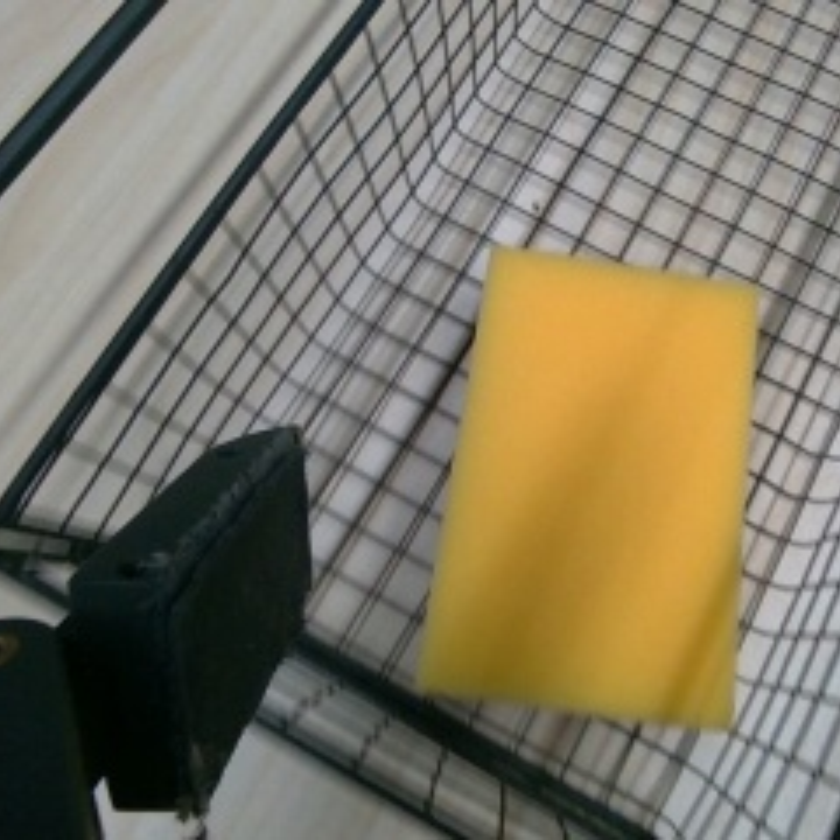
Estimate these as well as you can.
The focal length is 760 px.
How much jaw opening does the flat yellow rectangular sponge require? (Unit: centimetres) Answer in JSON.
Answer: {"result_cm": 6.6}
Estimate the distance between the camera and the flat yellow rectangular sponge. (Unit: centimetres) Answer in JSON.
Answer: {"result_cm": 17.1}
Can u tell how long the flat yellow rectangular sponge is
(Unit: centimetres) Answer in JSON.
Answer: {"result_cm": 10.4}
